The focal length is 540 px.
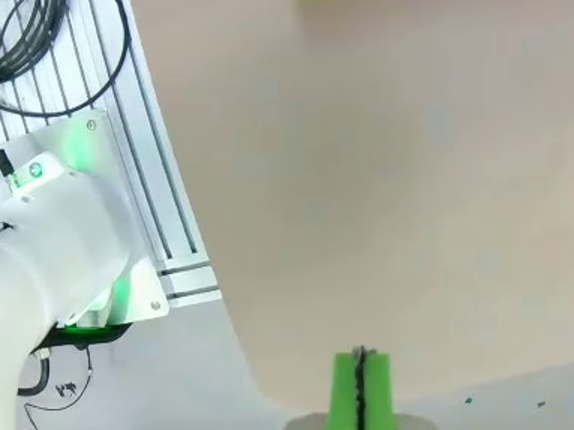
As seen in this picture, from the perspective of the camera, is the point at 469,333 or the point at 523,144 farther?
the point at 469,333

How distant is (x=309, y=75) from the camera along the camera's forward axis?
362 mm

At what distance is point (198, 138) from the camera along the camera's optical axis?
1.261ft

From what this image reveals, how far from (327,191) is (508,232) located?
0.143 m

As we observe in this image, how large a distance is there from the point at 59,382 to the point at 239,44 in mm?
1608

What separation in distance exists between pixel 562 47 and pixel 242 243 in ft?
0.920

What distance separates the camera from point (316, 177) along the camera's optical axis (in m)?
0.385

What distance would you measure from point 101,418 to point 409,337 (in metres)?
1.574

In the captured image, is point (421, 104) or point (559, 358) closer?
point (421, 104)

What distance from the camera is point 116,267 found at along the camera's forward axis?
0.546m

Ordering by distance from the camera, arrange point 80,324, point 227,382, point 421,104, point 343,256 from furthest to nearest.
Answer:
point 227,382
point 80,324
point 343,256
point 421,104

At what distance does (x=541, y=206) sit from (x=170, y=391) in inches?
57.33

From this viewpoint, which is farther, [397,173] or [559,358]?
[559,358]

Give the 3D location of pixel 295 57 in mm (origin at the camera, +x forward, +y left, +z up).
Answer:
(358, -5, 109)

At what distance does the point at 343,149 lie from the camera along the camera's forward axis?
0.376m

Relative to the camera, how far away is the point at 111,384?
5.289 ft

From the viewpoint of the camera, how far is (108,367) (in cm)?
159.1

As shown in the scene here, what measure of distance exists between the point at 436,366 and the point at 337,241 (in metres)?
0.142

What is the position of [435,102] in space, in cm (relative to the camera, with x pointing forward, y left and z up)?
(35.8, -10.3, 7.9)

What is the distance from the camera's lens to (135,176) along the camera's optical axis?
55.5 centimetres

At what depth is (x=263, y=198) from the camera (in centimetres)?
39.4

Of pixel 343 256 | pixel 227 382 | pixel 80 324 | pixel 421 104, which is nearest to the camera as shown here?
pixel 421 104

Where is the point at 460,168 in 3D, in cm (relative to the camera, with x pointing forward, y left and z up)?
(37.1, -12.5, 3.4)
